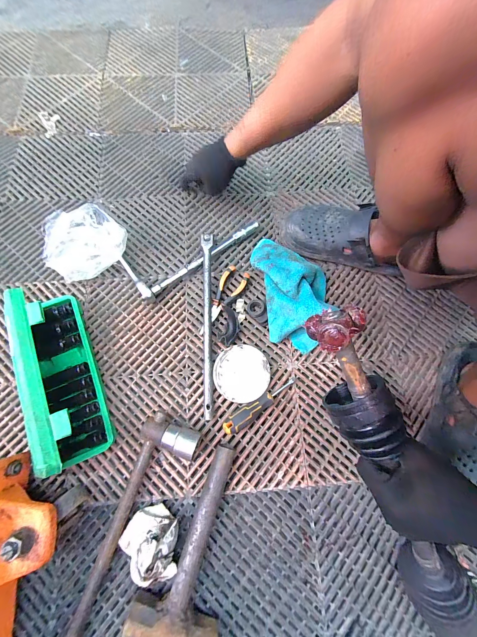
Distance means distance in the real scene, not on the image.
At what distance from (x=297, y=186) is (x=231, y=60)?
18.43 inches

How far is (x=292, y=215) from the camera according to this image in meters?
0.466

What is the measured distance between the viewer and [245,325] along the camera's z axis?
1.556 feet

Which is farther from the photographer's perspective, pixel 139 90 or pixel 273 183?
pixel 139 90

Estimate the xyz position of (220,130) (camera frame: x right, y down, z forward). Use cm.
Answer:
(-4.7, -48.4, 60.5)

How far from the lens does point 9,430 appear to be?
408 millimetres

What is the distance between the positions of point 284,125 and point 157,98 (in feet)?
1.625

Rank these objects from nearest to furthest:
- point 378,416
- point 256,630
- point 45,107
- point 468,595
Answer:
point 378,416 < point 468,595 < point 256,630 < point 45,107

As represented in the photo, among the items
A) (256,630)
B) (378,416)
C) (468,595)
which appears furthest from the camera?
(256,630)

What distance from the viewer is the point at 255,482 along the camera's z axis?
1.297 feet

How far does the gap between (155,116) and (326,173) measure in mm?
464

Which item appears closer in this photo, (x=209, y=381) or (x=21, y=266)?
(x=209, y=381)

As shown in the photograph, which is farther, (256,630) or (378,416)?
(256,630)

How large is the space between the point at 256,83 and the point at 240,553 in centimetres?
106.4

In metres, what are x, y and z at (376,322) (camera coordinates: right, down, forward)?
(0.279, 0.008, 0.476)

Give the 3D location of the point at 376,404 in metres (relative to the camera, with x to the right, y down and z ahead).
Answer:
(0.142, 0.089, 0.242)

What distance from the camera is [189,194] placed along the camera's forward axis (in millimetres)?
545

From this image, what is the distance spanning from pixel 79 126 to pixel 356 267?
2.507 feet

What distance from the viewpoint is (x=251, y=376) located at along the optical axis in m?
0.434

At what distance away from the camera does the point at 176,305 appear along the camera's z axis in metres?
0.480

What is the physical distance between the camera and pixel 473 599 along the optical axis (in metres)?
0.289

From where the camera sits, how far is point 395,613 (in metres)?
0.351

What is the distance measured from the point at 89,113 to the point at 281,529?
3.301 ft
